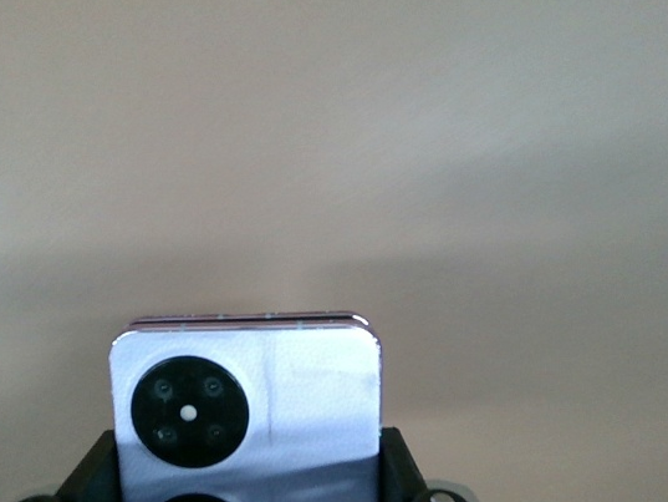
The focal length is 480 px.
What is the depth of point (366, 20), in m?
0.244
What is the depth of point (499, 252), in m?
0.261
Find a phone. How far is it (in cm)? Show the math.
Pixel: (249, 414)
Endpoints: (116, 437), (378, 437)
Span in the image = 378 - 116 = 262 px
True span ≈ 7.2 cm
Distance from the camera = focal length * true span / span in the image = 480 * 7.2 / 262 = 13.2 cm
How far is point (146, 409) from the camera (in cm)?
12.9
